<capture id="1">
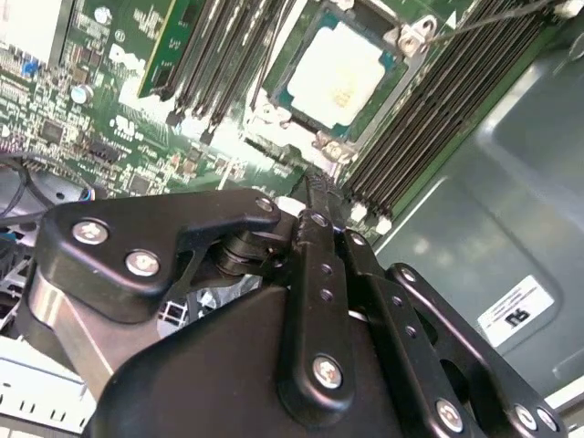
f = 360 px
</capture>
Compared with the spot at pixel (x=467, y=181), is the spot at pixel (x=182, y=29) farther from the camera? No
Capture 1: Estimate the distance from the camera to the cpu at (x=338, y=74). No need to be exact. About 195 mm
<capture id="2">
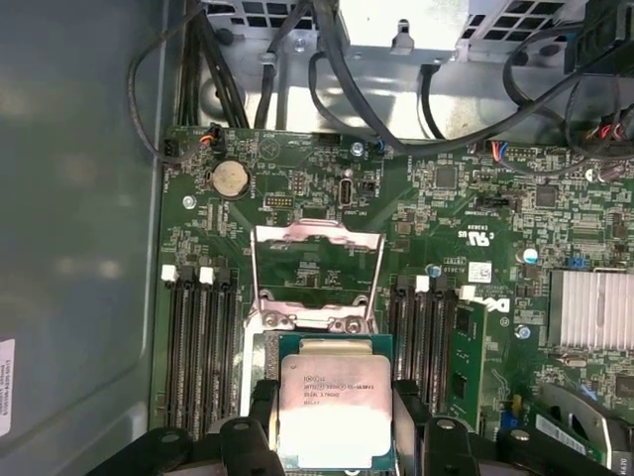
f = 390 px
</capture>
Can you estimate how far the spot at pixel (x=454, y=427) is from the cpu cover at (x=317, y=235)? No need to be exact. About 135 mm
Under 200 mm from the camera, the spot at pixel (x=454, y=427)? Yes
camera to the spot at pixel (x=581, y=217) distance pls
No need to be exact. About 223 mm
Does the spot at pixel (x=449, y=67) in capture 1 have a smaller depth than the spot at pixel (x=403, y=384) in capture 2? No
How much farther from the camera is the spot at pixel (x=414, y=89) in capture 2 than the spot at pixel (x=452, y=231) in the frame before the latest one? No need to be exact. 37 mm
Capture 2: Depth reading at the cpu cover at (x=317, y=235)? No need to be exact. About 224 mm
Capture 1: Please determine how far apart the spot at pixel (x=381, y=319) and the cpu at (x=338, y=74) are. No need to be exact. About 148 mm
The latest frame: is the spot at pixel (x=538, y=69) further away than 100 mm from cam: Yes
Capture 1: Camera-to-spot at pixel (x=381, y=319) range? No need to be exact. About 87 mm
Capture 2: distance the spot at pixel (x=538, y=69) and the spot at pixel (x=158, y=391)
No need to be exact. About 298 mm
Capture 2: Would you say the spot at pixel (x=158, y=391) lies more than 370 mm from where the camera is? No
